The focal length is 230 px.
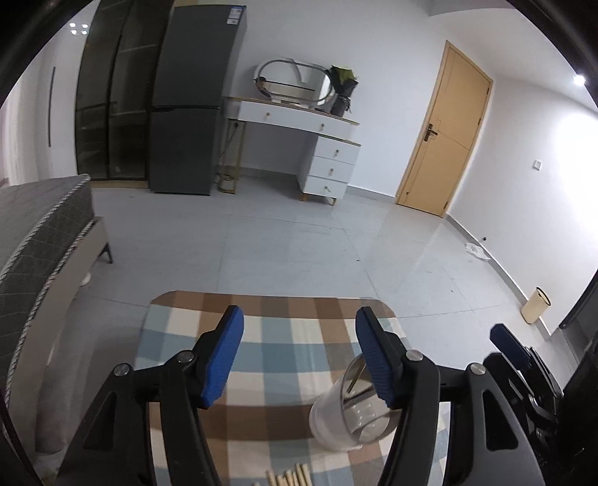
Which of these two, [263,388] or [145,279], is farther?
[145,279]

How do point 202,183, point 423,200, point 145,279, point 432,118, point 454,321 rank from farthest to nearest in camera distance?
point 423,200 → point 432,118 → point 202,183 → point 454,321 → point 145,279

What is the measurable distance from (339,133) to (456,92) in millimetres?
1721

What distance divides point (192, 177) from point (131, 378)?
1.62m

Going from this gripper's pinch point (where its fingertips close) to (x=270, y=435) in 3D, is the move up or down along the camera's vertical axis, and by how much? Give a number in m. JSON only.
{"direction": "down", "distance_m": 0.251}

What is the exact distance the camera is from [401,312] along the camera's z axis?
3.525 feet

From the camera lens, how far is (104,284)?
0.74 m

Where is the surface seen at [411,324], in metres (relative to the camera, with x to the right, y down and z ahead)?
(0.568, 0.348, 1.019)

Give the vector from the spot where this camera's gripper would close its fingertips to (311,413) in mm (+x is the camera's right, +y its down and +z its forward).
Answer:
(22, 216, 173)

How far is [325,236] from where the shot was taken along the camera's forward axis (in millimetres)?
1470

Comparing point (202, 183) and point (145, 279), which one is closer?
point (145, 279)

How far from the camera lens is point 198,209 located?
1.37m

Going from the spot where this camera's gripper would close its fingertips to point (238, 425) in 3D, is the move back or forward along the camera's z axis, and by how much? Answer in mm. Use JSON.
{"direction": "forward", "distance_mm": 153}

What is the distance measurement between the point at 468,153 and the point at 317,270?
259.3cm

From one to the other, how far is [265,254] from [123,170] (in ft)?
4.40

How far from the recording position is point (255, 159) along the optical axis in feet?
6.30

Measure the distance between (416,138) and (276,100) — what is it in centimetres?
146.9

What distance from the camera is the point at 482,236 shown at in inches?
80.71

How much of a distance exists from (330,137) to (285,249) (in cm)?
87.4

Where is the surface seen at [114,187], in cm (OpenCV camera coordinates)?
(-145.0, -53.3, 133.1)

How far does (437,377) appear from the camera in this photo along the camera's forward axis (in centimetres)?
6.5

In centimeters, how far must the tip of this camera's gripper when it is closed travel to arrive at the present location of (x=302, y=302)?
40.3

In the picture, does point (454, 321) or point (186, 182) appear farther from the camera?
point (186, 182)

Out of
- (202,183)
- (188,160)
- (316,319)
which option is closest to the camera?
(316,319)

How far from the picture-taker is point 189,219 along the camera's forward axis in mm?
1260

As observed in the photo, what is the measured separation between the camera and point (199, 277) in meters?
0.95

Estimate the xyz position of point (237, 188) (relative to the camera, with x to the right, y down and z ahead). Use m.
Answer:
(-0.475, -0.518, 1.717)
